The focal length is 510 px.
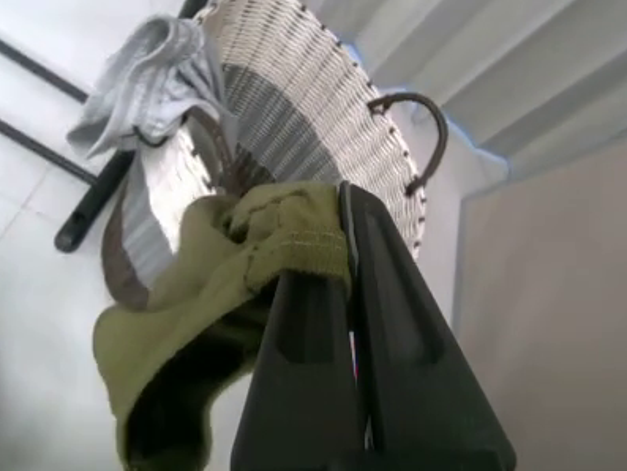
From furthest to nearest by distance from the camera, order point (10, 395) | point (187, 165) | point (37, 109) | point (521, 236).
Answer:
point (521, 236) > point (37, 109) > point (10, 395) > point (187, 165)

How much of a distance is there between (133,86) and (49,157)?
0.511 metres

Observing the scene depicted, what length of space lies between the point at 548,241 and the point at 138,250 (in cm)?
90.9

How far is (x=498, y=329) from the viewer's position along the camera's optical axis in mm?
1150

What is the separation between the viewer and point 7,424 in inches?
29.21

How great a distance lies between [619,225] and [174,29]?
975 millimetres

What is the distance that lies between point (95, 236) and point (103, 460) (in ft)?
1.213

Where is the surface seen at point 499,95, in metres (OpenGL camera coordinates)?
(0.506, 0.383, -1.386)

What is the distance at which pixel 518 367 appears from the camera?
1060 mm

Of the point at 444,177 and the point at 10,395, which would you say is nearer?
the point at 10,395

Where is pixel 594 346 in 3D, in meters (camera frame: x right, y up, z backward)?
(0.518, -0.205, -0.959)

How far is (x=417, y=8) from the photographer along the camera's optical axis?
1224mm

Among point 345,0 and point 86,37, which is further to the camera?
point 345,0

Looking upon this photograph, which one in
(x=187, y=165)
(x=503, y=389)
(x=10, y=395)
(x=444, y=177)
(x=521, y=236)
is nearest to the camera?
(x=187, y=165)

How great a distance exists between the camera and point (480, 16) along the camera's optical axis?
1209 mm

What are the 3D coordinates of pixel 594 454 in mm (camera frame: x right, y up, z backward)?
(466, -363, -866)

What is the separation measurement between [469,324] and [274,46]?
79.4 centimetres

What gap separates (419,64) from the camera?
53.43 inches

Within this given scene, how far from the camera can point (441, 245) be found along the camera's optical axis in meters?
1.347

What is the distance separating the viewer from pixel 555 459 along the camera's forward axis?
912mm

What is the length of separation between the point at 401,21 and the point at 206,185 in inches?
37.81

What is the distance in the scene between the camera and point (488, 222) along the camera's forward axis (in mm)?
1344

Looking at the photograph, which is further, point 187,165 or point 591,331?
point 591,331
